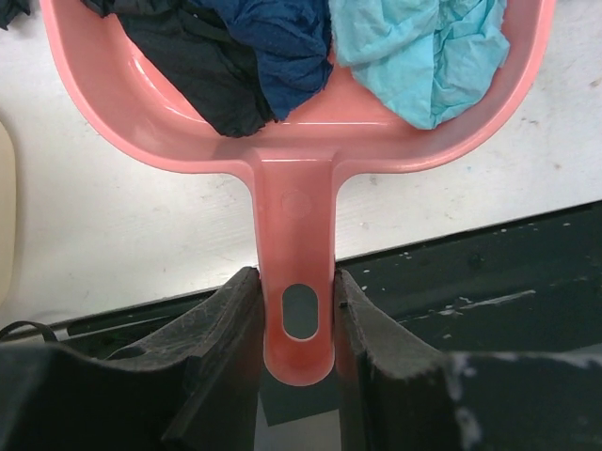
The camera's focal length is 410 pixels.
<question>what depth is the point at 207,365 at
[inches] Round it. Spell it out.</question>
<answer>three inches</answer>
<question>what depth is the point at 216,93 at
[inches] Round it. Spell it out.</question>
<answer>six inches</answer>
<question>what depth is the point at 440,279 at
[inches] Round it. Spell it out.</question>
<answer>fourteen inches</answer>
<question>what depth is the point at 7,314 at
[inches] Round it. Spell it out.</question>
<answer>thirteen inches</answer>
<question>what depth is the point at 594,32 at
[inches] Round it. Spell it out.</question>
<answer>twelve inches</answer>
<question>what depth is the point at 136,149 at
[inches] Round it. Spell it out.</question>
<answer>five inches</answer>
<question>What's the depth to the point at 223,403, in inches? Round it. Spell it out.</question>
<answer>three inches</answer>
